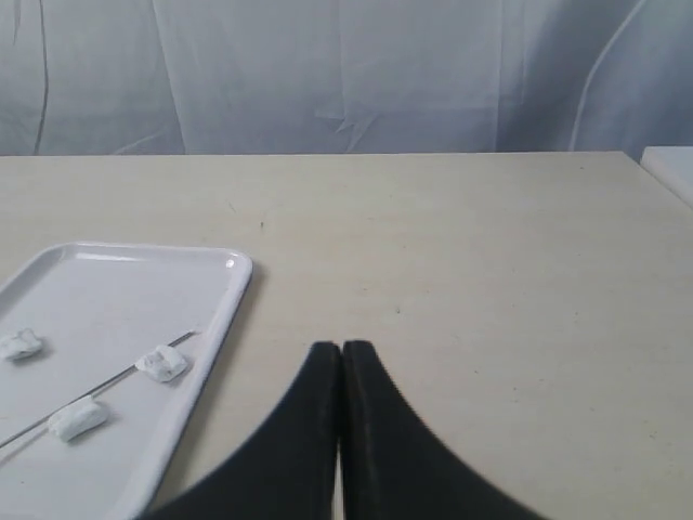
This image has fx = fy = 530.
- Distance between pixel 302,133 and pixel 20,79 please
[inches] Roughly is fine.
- 16 inches
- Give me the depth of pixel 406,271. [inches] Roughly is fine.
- 18 inches
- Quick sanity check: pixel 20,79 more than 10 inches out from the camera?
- yes
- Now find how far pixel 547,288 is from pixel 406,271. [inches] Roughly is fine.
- 5 inches
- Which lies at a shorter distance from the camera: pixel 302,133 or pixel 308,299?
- pixel 308,299
